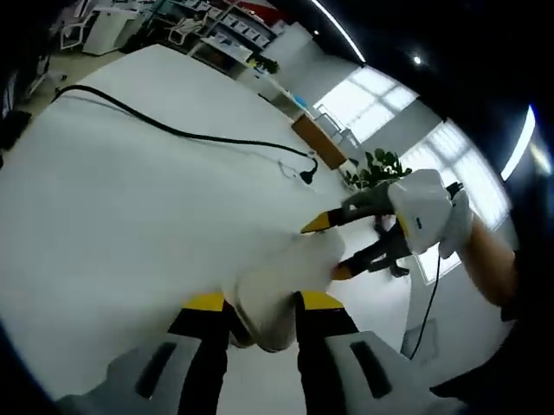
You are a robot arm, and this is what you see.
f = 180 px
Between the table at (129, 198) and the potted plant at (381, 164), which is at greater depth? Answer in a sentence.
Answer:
Checking the table at (129, 198) against the potted plant at (381, 164), the farther from the camera turns out to be the potted plant.
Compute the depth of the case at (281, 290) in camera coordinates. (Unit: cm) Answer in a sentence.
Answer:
From the viewpoint of this photo, the case at (281, 290) is 13.0 centimetres away.
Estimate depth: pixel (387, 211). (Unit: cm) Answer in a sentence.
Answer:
Pixel (387, 211) appears at a camera distance of 18.3 centimetres.
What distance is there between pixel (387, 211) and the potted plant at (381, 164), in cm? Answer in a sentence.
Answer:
From pixel (387, 211) to the potted plant at (381, 164) it is 87.1 centimetres.
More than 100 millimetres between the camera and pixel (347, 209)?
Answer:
yes
